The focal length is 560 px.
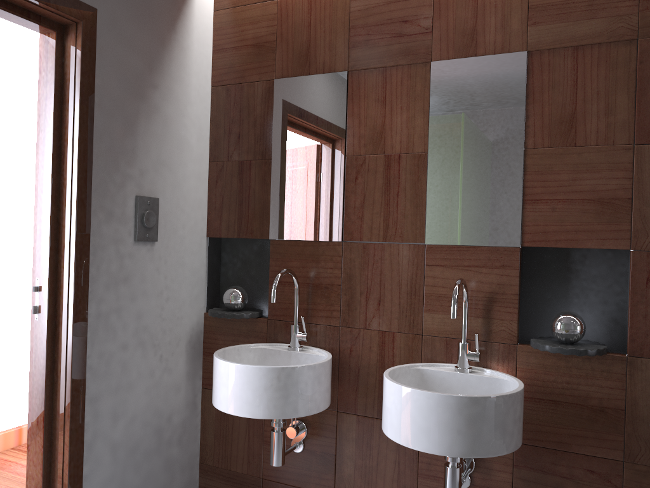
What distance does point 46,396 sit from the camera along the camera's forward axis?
5.87ft

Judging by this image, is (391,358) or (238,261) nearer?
(391,358)

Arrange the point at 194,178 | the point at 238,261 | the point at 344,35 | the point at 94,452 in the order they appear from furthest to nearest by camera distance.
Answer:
the point at 238,261 > the point at 194,178 > the point at 344,35 > the point at 94,452

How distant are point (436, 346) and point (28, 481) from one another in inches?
55.7

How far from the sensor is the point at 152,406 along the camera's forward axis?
6.93ft

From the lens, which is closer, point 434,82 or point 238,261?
point 434,82

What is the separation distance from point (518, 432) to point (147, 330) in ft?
4.31

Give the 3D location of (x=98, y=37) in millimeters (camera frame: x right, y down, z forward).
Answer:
(-740, -674, 1835)

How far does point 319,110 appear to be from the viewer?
215cm

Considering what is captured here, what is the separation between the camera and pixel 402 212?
200 cm

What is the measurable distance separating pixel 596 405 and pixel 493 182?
77cm

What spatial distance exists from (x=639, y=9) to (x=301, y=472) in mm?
1947

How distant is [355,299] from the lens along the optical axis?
2079 mm

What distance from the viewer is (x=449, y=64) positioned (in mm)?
1932

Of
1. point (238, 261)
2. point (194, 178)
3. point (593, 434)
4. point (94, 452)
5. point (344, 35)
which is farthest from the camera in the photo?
point (238, 261)

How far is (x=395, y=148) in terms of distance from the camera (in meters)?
2.02

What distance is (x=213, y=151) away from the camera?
7.76 ft

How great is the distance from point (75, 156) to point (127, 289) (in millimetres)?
490

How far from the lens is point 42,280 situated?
1.79m

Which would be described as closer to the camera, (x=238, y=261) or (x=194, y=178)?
(x=194, y=178)

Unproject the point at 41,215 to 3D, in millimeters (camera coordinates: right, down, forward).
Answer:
(-906, -92, 1799)

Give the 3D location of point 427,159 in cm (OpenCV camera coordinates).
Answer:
(36, -29, 197)

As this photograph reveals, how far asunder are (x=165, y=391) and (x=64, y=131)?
1.02m
